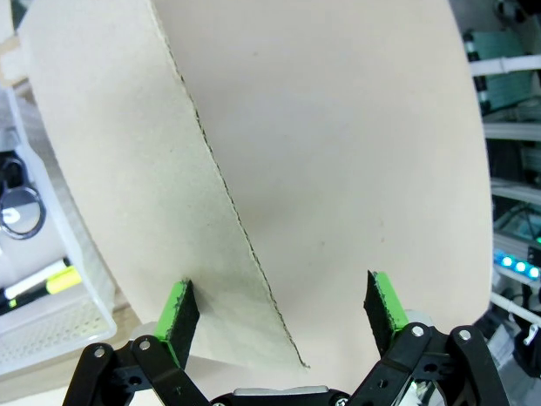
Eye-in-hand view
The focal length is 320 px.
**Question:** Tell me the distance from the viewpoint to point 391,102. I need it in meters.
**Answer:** ~0.330 meters.

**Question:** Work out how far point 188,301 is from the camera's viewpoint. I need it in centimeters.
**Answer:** ~13.0 centimeters.

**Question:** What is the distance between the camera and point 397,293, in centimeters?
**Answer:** ~38.4 centimeters.

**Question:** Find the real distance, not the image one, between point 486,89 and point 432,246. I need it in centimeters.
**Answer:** ~123.6 centimeters.

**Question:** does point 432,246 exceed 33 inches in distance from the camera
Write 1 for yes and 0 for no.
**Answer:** 0

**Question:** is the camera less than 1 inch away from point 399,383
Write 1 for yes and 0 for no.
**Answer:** 0

